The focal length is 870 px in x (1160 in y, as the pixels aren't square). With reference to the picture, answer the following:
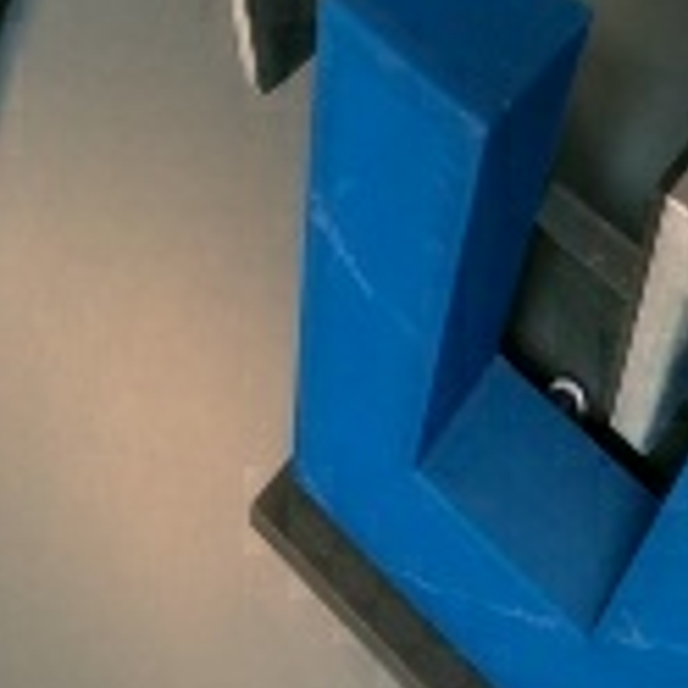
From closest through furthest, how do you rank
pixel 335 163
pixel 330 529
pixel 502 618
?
pixel 335 163 → pixel 502 618 → pixel 330 529

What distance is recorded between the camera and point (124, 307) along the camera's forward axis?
26.3 cm

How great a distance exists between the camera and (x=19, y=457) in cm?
28.3

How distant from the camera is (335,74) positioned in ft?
0.433

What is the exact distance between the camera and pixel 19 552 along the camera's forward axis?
0.284 m

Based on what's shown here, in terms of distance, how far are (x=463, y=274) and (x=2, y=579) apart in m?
0.210

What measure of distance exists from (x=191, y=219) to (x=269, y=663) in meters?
0.097

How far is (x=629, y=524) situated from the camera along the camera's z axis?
0.164 meters

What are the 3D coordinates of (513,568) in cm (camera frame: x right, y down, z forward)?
(3.2, 3.1, 15.9)

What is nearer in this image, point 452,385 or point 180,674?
point 452,385

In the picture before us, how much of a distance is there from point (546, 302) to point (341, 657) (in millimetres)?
92

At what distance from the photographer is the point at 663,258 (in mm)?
104

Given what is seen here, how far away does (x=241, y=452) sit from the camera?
0.247m

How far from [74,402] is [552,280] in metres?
0.152

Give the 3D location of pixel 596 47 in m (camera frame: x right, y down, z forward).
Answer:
(0.059, -0.052, 0.200)

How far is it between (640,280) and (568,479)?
0.062 m

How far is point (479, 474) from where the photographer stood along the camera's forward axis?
0.546 feet

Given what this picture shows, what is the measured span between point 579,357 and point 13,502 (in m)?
0.186

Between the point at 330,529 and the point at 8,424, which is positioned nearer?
the point at 330,529

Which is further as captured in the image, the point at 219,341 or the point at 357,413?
the point at 219,341

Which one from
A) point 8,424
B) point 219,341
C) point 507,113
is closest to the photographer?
point 507,113

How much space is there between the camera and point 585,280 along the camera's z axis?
19.4 centimetres

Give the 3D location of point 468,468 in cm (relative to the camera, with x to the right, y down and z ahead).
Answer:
(2.4, 1.8, 16.7)
